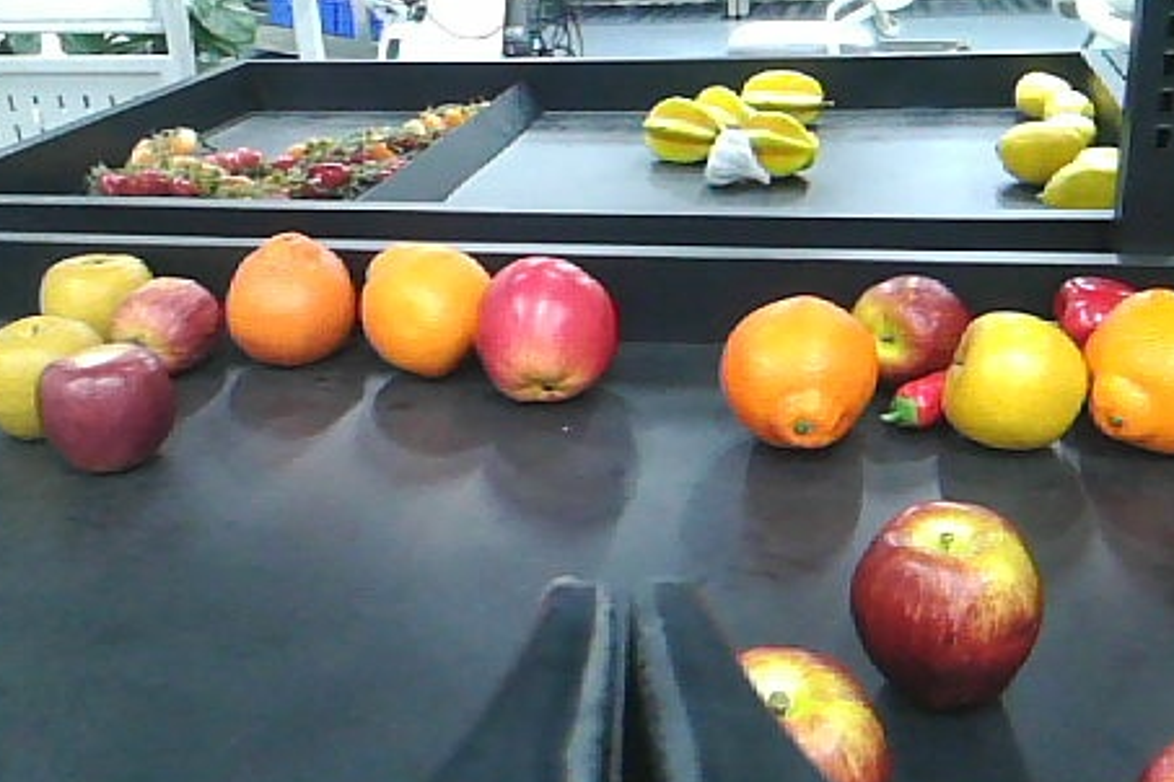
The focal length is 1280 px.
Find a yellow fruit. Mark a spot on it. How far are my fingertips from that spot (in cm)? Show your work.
Where the fingertips would meet: at (619, 680), depth ≈ 12.0 cm
Yellow fruit: at (1019, 381), depth ≈ 73.5 cm
Ahead = object depth − fingertip depth = 73.5 − 12.0 = 61.5 cm
Right of the fingertips ≈ 23.0 cm
Down from the fingertips ≈ -1.8 cm
Straight-line distance = √(ahead² + right² + down²) = √(61.5² + 23.0² + (-1.8)²) = 65.7 cm
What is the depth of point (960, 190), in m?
1.16
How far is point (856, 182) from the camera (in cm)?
117.9
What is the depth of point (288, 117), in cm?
169.0
